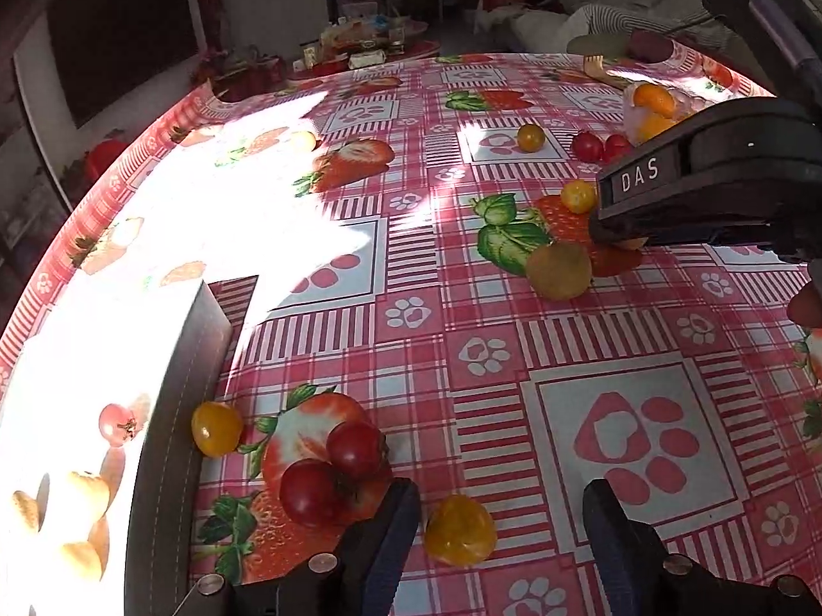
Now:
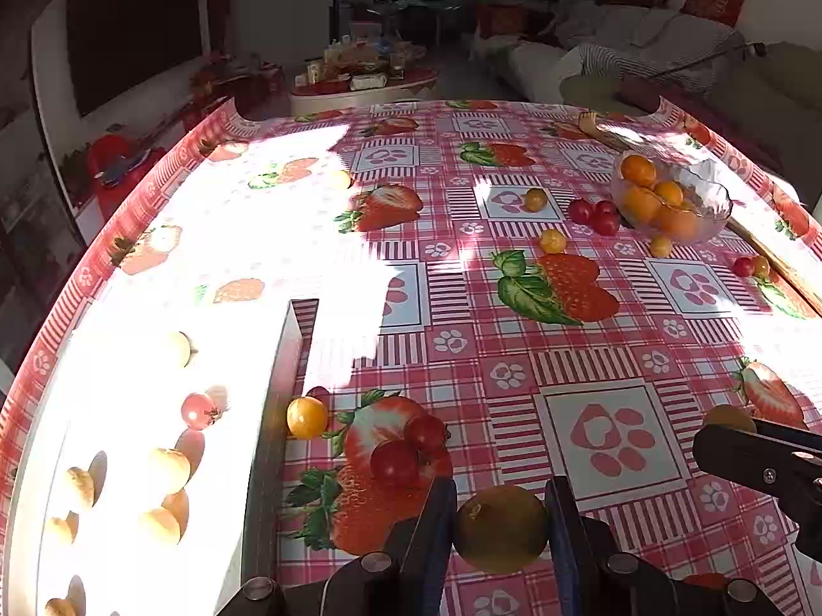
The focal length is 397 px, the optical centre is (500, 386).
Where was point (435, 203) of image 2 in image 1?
[409, 152]
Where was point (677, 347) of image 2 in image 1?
[722, 308]
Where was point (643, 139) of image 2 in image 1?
[657, 83]
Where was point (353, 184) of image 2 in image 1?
[320, 145]
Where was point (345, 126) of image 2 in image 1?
[324, 93]
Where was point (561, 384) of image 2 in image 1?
[561, 366]
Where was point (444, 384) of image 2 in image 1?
[393, 373]
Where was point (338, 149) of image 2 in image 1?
[312, 114]
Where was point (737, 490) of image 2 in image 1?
[809, 510]
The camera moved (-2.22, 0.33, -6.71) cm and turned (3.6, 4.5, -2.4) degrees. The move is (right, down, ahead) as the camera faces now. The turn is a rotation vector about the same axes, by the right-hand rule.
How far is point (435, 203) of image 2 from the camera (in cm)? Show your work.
Match in image 1: (409, 152)
Lens distortion: too large to triangulate
Depth ≈ 32.1 cm
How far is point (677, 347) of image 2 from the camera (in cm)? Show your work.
Match in image 1: (722, 308)
Lens distortion: too large to triangulate
Depth ≈ 24.8 cm
